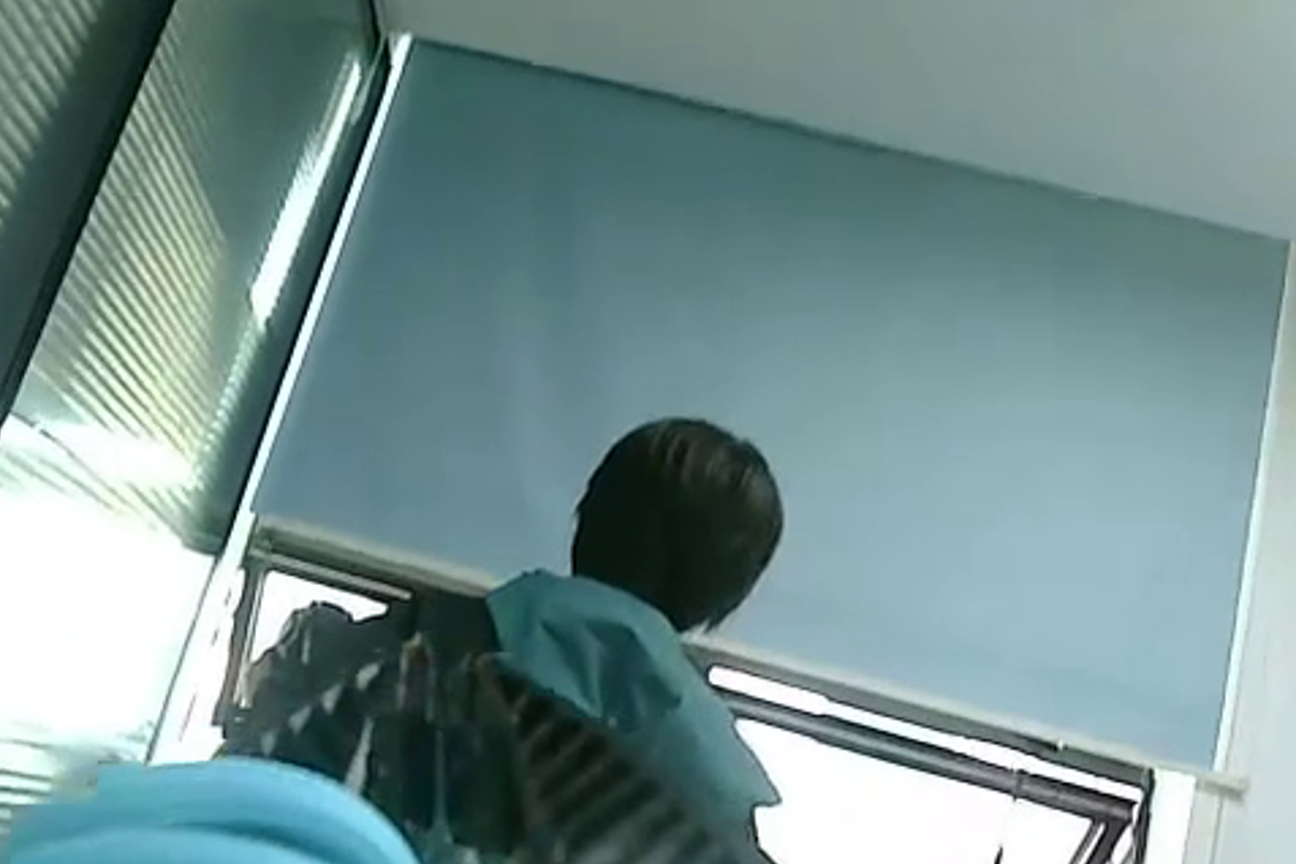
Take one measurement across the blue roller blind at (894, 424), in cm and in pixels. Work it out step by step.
True span ≈ 165.2 cm
Edges: (330, 293), (1251, 508)
Span in the image = √((1251 − 330)² + (508 − 293)²) = 946 px
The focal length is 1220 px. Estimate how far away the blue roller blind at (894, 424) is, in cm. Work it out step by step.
Distance = focal length × true span / span in the image = 1220 × 165.2 / 946 = 213.0 cm
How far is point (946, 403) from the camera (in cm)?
212.5
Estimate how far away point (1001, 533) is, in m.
2.100
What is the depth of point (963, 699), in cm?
206.5
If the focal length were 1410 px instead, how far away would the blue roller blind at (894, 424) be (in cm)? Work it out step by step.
Distance = focal length × true span / span in the image = 1410 × 165.2 / 946 = 246.2 cm
